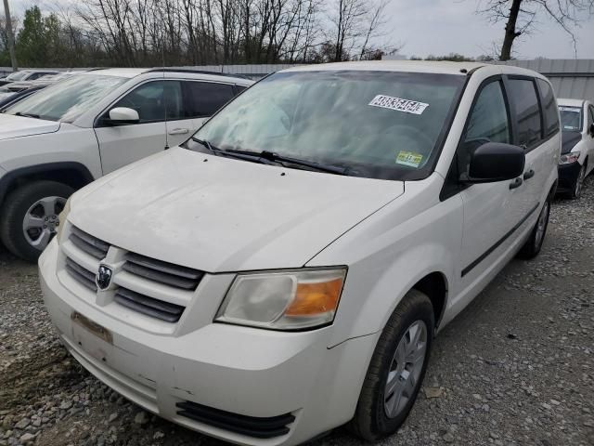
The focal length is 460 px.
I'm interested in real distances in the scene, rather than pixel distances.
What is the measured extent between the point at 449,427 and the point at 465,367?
23.7 inches

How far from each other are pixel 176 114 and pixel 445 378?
12.7ft

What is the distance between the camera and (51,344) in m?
2.88

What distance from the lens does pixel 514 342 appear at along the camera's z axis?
319 cm

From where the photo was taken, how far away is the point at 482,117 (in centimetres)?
278

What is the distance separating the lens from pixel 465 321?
11.3ft

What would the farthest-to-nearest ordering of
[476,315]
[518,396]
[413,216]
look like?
[476,315], [518,396], [413,216]

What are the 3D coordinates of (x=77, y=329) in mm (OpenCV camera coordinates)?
(-958, 464, 2010)

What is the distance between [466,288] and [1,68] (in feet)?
129

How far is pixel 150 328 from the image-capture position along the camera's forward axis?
1757 millimetres

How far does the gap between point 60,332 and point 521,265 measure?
413 cm

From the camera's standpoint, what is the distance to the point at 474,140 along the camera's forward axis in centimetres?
266

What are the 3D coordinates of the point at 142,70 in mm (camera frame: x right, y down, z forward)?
(-1691, -1671, 5039)

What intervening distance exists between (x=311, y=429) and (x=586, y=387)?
1.91 m

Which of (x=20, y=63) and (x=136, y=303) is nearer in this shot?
(x=136, y=303)

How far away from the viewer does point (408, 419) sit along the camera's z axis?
93.7 inches

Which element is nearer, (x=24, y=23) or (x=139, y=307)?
(x=139, y=307)

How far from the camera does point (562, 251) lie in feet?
16.5

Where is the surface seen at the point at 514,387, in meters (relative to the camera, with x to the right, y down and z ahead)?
(1.27, 0.96, 2.68)

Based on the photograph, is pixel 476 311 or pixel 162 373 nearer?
pixel 162 373

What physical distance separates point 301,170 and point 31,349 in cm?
199

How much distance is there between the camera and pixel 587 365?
2.95m

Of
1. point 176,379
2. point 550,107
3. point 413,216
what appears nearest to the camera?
point 176,379
